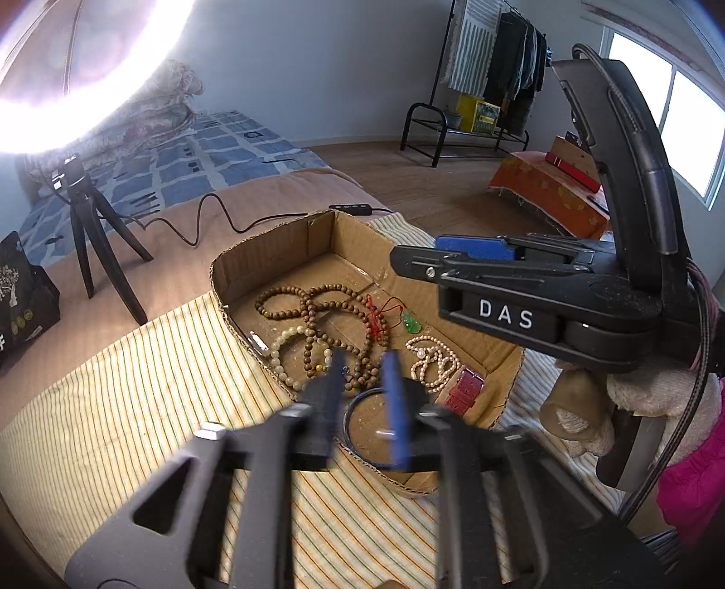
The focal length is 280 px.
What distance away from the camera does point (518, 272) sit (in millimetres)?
88

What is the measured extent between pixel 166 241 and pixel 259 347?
25.8cm

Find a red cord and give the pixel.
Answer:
(375, 317)

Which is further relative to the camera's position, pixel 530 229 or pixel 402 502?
pixel 530 229

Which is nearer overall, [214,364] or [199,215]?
[214,364]

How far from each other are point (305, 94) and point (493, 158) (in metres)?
1.78

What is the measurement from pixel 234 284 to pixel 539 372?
35.8cm

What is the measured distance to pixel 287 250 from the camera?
302 mm

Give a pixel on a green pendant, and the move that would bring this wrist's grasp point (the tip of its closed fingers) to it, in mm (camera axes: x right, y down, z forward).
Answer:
(411, 322), offset (51, 3, 159)

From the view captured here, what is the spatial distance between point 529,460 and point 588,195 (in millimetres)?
1701

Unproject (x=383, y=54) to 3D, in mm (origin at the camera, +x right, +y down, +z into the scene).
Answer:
(137, -1548, 1391)

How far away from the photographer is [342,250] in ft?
1.12

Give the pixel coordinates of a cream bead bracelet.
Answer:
(289, 344)

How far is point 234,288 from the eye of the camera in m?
0.27

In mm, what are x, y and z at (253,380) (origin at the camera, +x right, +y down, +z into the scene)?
(-96, 84, 224)

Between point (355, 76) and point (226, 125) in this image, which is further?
point (355, 76)

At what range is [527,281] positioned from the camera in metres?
0.08

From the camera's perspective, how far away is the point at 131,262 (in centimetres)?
30.3

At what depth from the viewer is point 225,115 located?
40.61 inches

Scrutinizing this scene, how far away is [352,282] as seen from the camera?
32.0cm
